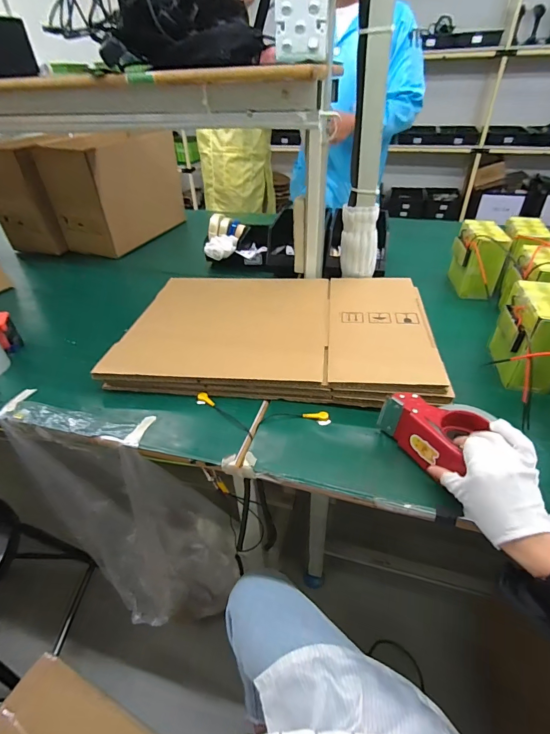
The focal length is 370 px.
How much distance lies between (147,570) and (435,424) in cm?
69.2

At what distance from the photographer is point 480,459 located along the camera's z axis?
42.4 cm

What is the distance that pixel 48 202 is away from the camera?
120.2 cm

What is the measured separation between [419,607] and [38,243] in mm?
1612

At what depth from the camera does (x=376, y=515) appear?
1.064 meters

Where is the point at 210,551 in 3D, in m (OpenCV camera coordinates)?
(-0.180, 0.528, 1.032)

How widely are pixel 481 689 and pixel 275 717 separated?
0.611 m

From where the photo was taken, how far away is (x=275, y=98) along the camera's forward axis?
26.13 inches

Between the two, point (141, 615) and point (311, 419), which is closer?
point (311, 419)

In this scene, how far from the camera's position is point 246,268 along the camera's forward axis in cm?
111.0

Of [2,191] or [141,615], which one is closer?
[141,615]

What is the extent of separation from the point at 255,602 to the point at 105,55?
953 mm

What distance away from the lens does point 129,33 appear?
2.131 feet

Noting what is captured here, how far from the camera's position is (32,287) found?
1.230m

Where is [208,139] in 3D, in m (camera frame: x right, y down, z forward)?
(-0.302, -1.044, 1.764)

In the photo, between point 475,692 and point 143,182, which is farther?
point 143,182

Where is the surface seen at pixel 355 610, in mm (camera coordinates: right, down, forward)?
(239, 716, 1045)

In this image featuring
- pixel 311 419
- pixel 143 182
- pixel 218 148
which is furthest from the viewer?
pixel 218 148

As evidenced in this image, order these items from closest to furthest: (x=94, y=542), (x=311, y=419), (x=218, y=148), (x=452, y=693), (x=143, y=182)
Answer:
(x=311, y=419), (x=94, y=542), (x=452, y=693), (x=143, y=182), (x=218, y=148)

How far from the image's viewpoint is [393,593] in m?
1.001

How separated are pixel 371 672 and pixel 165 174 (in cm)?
148.6

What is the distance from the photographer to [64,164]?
1119 mm

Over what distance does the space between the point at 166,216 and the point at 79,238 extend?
1.028 feet
